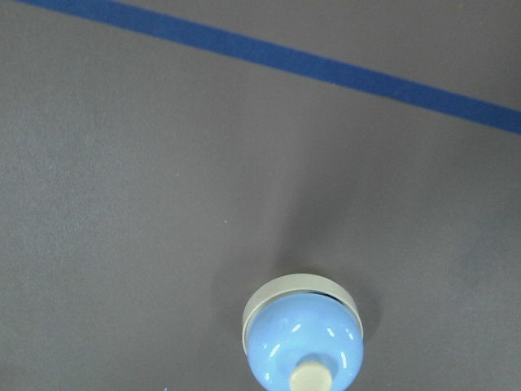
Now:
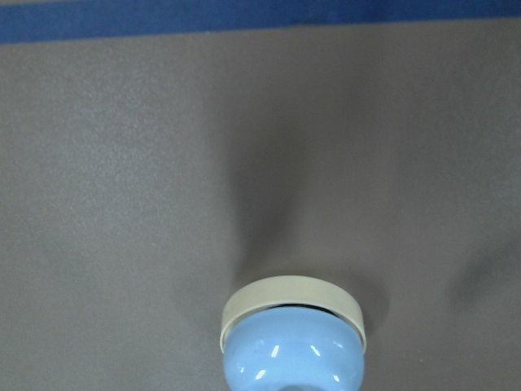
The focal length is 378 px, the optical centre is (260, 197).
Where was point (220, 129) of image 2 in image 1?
[315, 146]
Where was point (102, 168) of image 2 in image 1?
[221, 149]
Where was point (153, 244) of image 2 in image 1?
[224, 221]
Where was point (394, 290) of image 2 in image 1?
[385, 307]
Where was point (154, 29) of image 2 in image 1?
[304, 72]
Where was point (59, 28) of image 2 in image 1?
[246, 50]
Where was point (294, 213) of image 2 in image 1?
[338, 221]
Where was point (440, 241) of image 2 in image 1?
[427, 271]
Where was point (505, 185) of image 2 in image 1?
[475, 237]
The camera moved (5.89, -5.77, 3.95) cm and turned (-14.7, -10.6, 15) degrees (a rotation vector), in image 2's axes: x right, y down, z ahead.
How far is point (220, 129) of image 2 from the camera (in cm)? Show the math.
Same point in image 1: (315, 146)
Lens distortion: small
Corrected for the turn = (315, 146) rotated by (14.7, 10.6, -15) degrees = (365, 13)
Disparity in x = 365 − 220 = 145 px
Pixels from centre = 365 − 260 = 105 px
Depth = (focal length × move right − pixels from centre × move ahead) / disparity = (378 × 5.89 − 105 × 3.95) / 145 = (2226.42 − 414.75) / 145 = 1811.67 / 145 = 12.5 cm
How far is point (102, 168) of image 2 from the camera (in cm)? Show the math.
Same point in image 1: (221, 149)
Lens distortion: small
Corrected for the turn = (221, 149) rotated by (14.7, 10.6, -15) degrees = (265, 50)
Disparity in x = 265 − 102 = 163 px
Pixels from centre = 265 − 260 = 5 px
Depth = (focal length × move right − pixels from centre × move ahead) / disparity = (378 × 5.89 − 5 × 3.95) / 163 = (2226.42 − 19.75) / 163 = 2206.67 / 163 = 13.5 cm
